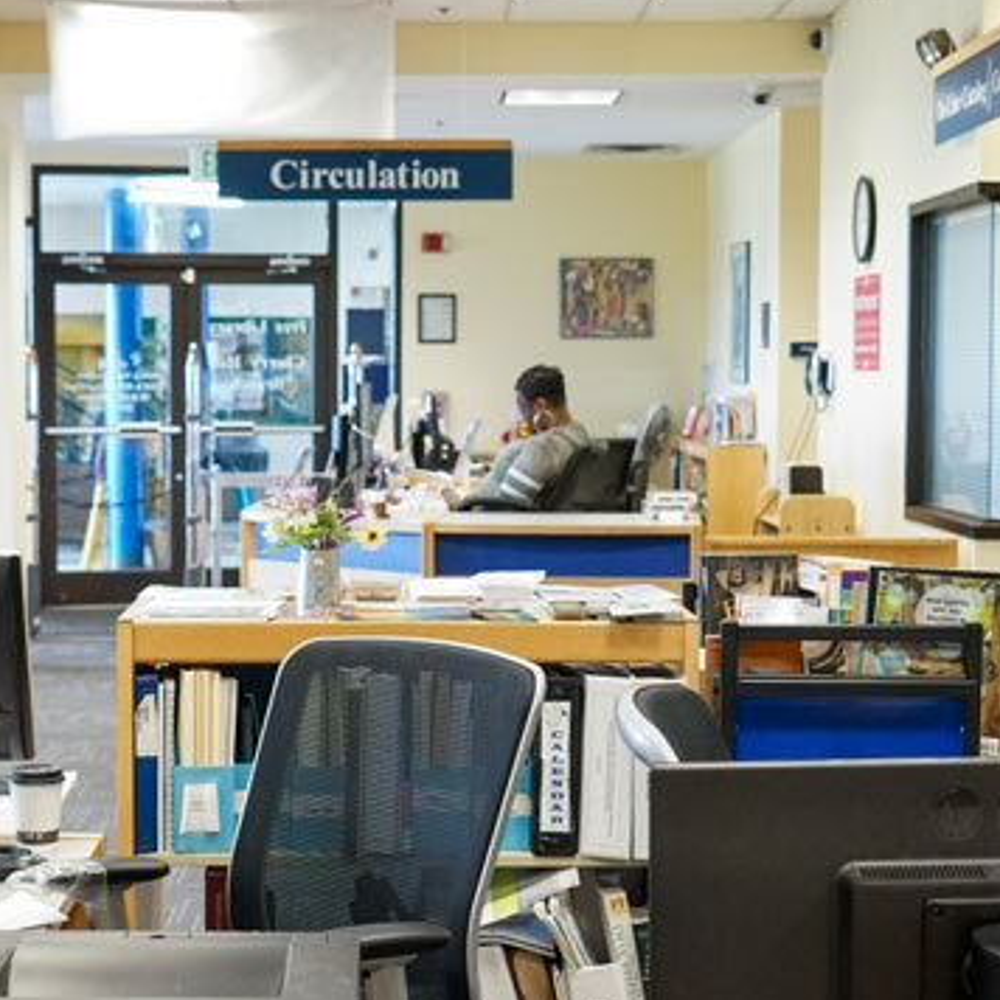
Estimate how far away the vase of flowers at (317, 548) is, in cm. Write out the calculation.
Opposite edges: (309, 481), (309, 616)
Physical size ~ 29.1 cm
Size in pixels = 616 - 481 = 135 px
Focal length ~ 2090 px
Depth = focal length * physical size / size in pixels = 2090 * 29.1 / 135 = 450.5 cm
